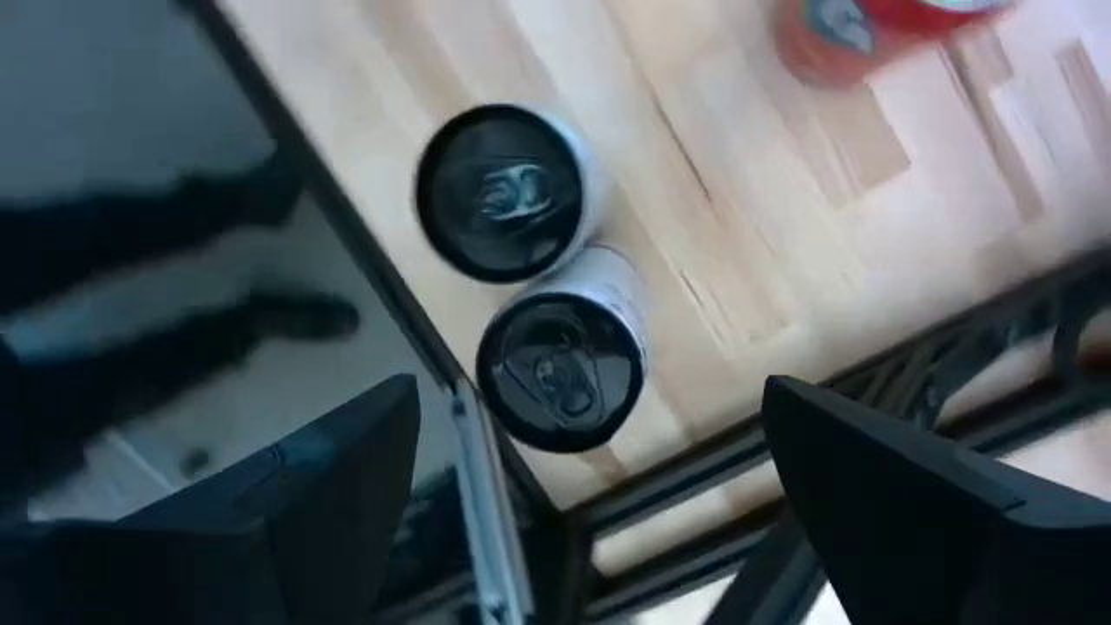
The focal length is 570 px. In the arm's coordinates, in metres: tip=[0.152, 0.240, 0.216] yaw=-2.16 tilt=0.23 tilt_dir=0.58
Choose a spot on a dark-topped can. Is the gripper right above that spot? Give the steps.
Dark-topped can: at (559, 368)
Going straight down, the gripper lands at: (636, 311)
Offset right in the picture ≈ -0.023 m
Offset up in the picture ≈ -0.018 m
Picture right, in the arm's axes = (cos(yaw), sin(yaw)) = (cos(-2.16), sin(-2.16)) = (-0.556, -0.831)
Picture up, in the arm's axes = (-sin(yaw), cos(yaw)) = (0.831, -0.556)
Move = offset right × picture right + offset up × picture up = -0.023 × (-0.556, -0.831) + (-0.018) × (0.831, -0.556) = (-0.002, 0.029) m
Target = tip + move = (0.152, 0.240) + (-0.002, 0.029) = (0.150, 0.269) m
Distance to move = √((-0.002)² + 0.029²) = 0.029 m
Lined up (within 0.02 m)? 0.029 ≥ 0.02, so no
